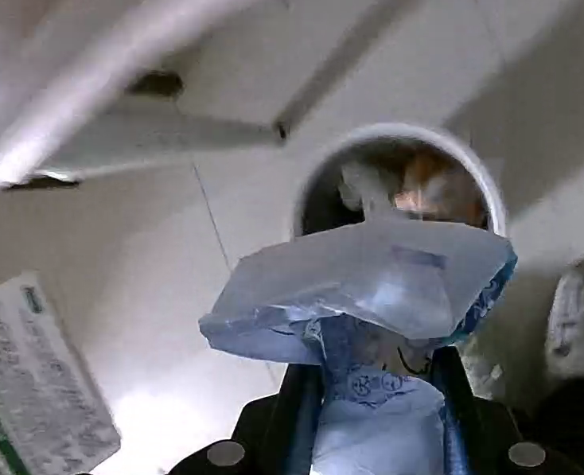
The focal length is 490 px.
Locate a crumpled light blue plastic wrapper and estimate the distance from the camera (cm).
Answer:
(378, 298), 10.9 cm

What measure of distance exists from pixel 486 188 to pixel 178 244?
2.321ft

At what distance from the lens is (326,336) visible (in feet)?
0.368

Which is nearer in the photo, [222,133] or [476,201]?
[476,201]

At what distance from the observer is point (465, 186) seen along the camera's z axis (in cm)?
52.6

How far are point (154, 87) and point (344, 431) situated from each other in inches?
36.56

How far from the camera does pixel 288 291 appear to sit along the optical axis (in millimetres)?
115

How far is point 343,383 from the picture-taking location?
0.109 metres

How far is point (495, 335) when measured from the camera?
0.719 metres

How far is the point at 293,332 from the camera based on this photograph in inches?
4.44

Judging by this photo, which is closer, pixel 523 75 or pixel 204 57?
pixel 523 75

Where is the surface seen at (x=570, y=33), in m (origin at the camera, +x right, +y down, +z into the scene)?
(0.410, -0.313, 0.610)

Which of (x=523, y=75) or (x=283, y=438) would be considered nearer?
(x=283, y=438)

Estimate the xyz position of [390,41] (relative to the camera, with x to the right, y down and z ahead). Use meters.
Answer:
(0.152, -0.320, 0.747)

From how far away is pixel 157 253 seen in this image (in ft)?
3.443

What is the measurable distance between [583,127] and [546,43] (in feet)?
0.469

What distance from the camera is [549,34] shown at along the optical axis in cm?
62.6

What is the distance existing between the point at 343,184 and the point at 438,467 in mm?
520
